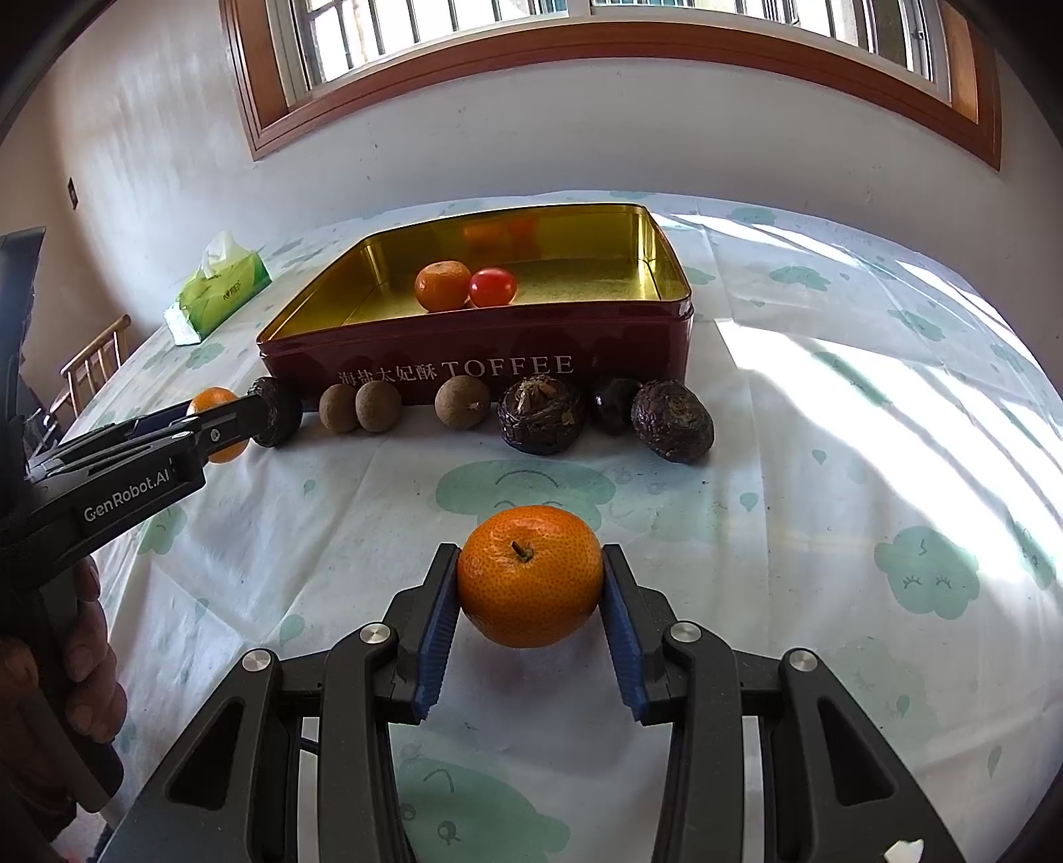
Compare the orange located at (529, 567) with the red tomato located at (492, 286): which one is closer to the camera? The orange sits closer.
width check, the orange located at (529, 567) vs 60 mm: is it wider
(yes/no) No
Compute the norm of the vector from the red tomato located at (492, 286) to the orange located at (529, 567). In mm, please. Close to 203 mm.
